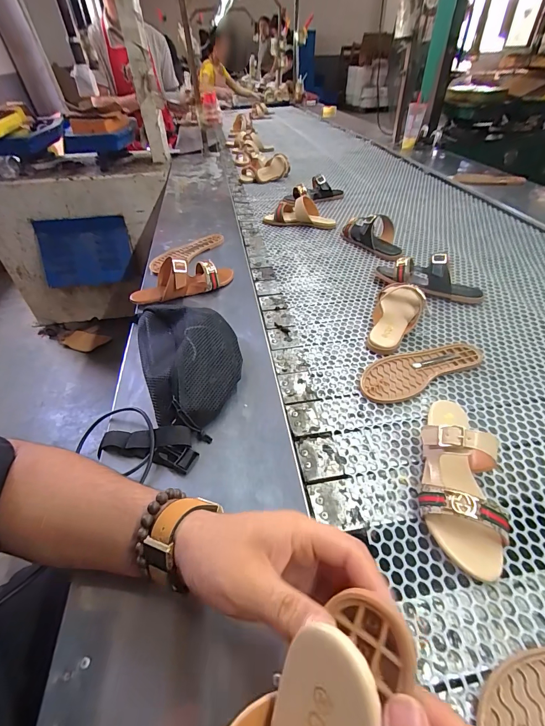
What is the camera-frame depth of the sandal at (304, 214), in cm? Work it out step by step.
Edges: (263, 217), (336, 223)
Physical span parallel to the image plane ≈ 22.8 cm
Span in pixels = √((336 − 263)² + (223 − 217)²) = 73 px
Focal length ≈ 330 px
Depth = focal length × physical span / span in pixels = 330 × 22.8 / 73 = 103.1 cm
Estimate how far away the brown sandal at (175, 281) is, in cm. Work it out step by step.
Edges: (129, 296), (233, 272)
Physical span parallel to the image plane ≈ 22.2 cm
Span in pixels = √((233 − 129)² + (296 − 272)²) = 107 px
Depth = focal length × physical span / span in pixels = 330 × 22.2 / 107 = 68.5 cm
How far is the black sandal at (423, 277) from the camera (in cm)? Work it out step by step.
Edges: (376, 268), (483, 294)
Physical span parallel to the image plane ≈ 23.6 cm
Span in pixels = √((483 − 376)² + (294 − 268)²) = 110 px
Depth = focal length × physical span / span in pixels = 330 × 23.6 / 110 = 70.8 cm
